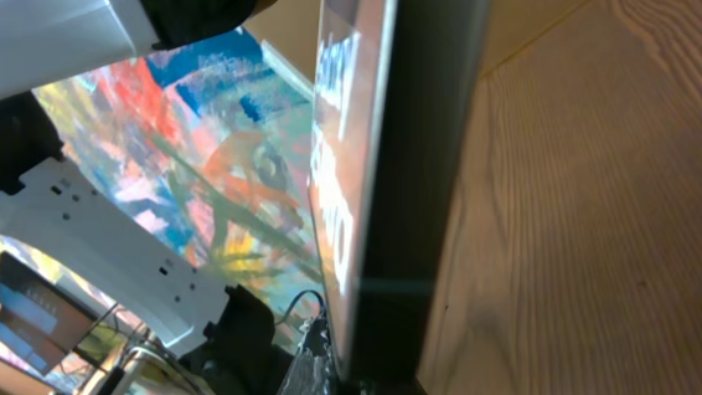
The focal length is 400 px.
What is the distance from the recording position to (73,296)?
1404 mm

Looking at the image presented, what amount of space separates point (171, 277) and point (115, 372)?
124.5 centimetres

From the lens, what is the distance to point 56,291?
1.37 metres

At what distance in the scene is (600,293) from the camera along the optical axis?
11.53 inches

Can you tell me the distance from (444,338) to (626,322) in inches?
6.08

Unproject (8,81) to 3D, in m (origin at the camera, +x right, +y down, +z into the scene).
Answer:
(-0.205, -0.069, 0.230)

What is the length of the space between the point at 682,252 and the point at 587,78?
0.28 m

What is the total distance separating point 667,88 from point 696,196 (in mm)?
141

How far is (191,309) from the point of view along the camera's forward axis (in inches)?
13.84

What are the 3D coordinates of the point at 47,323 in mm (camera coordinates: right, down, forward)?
(-1200, 498, 1528)

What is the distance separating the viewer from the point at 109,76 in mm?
956

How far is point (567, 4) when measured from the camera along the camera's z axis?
0.63 metres

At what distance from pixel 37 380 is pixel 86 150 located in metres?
2.77

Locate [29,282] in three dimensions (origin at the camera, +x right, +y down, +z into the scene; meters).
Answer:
(-1.152, 0.304, 1.381)

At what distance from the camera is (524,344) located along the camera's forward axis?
0.31m

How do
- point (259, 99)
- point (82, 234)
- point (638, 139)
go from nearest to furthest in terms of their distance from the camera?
point (82, 234), point (638, 139), point (259, 99)

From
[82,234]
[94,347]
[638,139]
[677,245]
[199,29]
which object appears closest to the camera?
[199,29]

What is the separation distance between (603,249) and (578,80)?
0.27 m

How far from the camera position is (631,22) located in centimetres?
49.1

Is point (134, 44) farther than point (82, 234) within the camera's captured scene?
No

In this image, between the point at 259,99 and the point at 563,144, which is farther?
the point at 259,99

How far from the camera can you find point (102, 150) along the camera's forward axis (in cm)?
112.9
